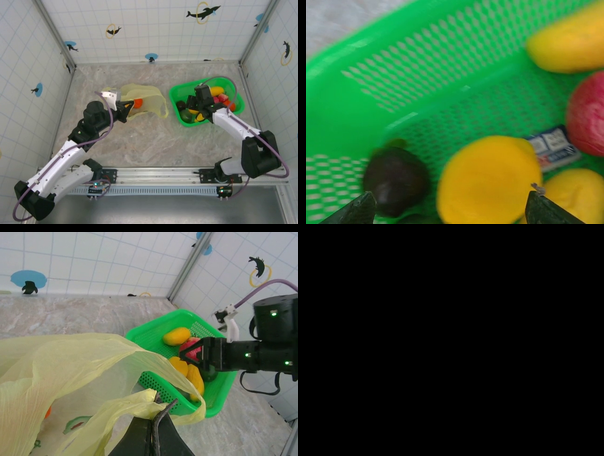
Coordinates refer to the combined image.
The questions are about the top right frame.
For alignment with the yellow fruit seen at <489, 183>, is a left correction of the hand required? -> No
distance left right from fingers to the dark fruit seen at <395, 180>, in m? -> Left 0.042 m
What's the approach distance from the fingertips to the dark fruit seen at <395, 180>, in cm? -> 5.5 cm
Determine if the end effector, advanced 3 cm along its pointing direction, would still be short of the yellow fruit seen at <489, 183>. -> Yes
